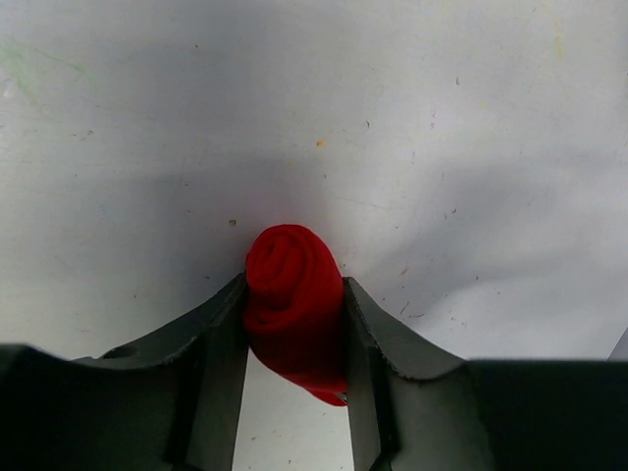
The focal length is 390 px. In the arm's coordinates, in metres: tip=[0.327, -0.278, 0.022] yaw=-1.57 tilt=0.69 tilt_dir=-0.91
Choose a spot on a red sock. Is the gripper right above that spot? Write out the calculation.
Red sock: at (292, 324)
Where the gripper would land: (297, 283)
Offset right in the picture ≈ -0.014 m
Offset up in the picture ≈ 0.002 m
Picture right, in the arm's axes = (cos(yaw), sin(yaw)) = (cos(-1.57), sin(-1.57)) = (0.001, -1.000)
Picture up, in the arm's axes = (-sin(yaw), cos(yaw)) = (1.000, 0.001)
Move = offset right × picture right + offset up × picture up = -0.014 × (0.001, -1.000) + 0.002 × (1.000, 0.001) = (0.002, 0.014) m
Goal = tip + move = (0.327, -0.278) + (0.002, 0.014) = (0.329, -0.264) m
Distance to move = √(0.002² + 0.014²) = 0.014 m
Lined up (within 0.02 m)? 0.014 < 0.02, so yes
